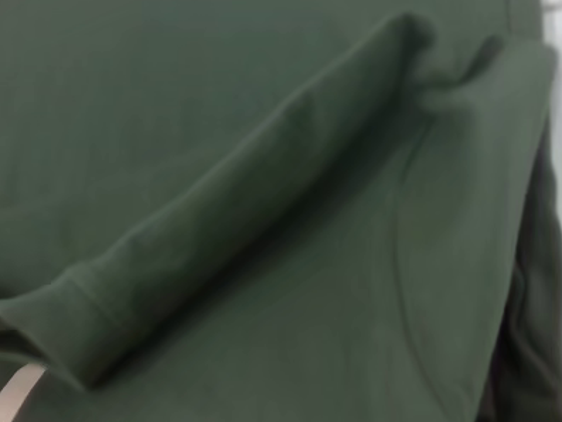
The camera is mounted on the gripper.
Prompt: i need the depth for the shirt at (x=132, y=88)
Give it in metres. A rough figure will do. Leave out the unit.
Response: 0.37

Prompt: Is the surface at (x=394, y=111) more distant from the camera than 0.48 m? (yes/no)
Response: no

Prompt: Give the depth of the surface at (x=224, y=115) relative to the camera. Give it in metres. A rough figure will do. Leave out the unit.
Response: 0.35

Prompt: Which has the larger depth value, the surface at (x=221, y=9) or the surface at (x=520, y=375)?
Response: surface at (x=221, y=9)

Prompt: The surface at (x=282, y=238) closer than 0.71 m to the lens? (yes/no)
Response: yes

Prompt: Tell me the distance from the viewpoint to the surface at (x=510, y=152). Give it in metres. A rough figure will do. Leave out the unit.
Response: 0.29

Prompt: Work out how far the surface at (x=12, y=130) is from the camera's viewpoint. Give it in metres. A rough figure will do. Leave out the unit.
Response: 0.38

